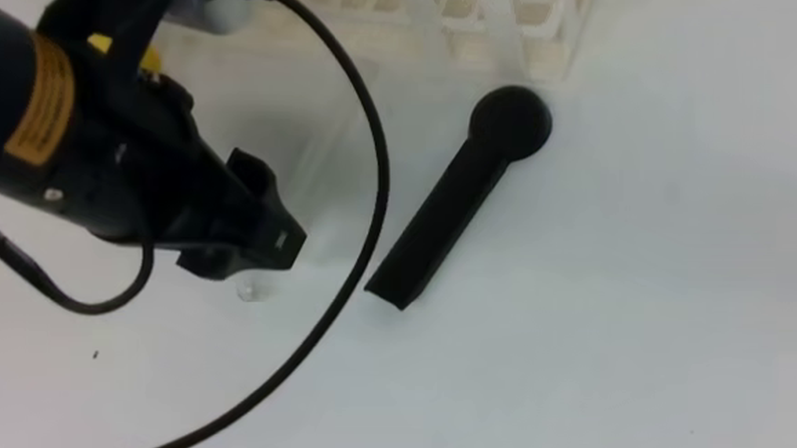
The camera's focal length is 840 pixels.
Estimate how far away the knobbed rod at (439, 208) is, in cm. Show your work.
Physical size ~ 13.7 cm
Endpoints: (372, 291), (535, 93)
Apparent size = sqrt((535 - 372)**2 + (291 - 93)**2) = 256 px
Distance from the camera = focal length * physical size / apparent size = 840 * 13.7 / 256 = 45.0 cm
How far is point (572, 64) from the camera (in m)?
0.456
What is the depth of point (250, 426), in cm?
41.7
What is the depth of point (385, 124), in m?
0.466
